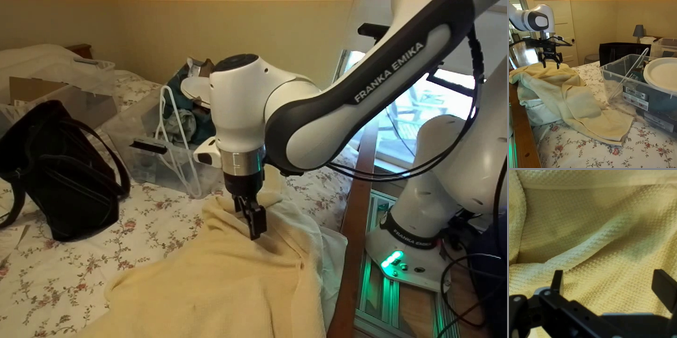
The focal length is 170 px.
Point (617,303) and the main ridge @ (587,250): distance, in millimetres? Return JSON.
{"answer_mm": 91}
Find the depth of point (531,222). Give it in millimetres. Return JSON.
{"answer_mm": 229}
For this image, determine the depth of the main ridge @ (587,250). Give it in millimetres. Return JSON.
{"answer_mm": 214}
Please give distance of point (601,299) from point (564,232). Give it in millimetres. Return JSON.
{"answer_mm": 106}
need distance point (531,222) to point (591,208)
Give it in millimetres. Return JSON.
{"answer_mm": 84}
